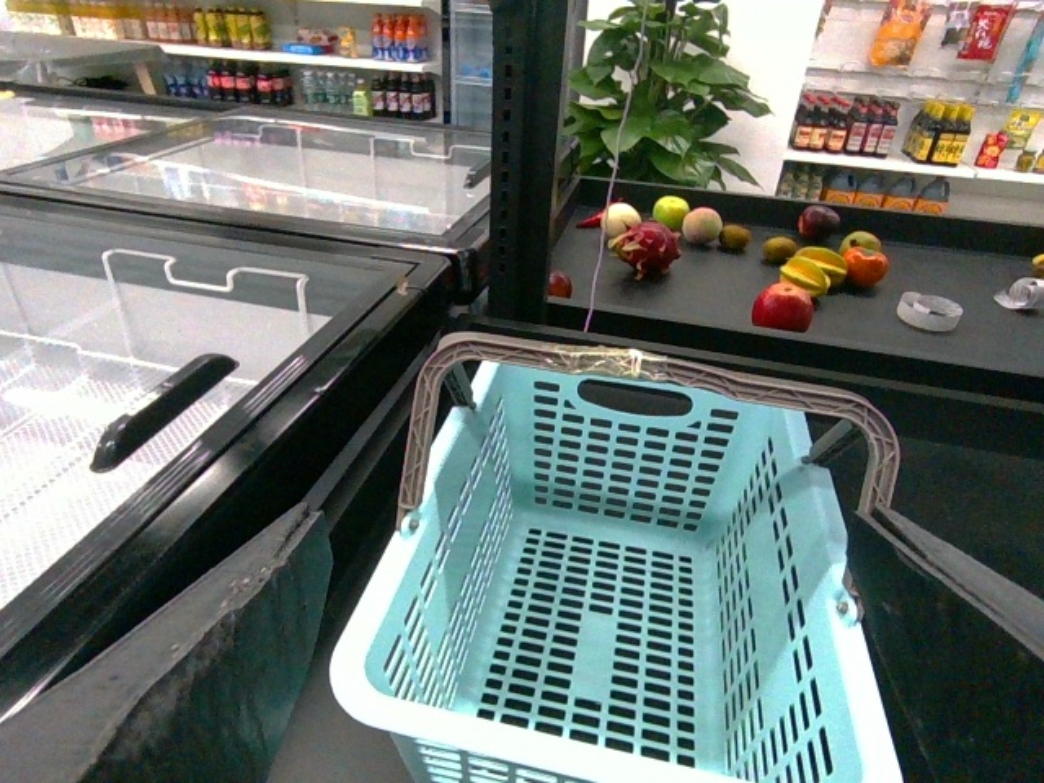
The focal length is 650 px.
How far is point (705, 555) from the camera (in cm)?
67.1
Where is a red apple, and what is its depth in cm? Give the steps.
Location: (785, 305)
Edges: (755, 302), (813, 310)
Apparent span = √((813 - 755)² + (310 - 302)²) = 59 px
True span ≈ 9.4 cm
Distance = focal length × true span / apparent span = 650 × 9.4 / 59 = 103.6 cm
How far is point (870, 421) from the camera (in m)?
0.363
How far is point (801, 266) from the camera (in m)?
1.267
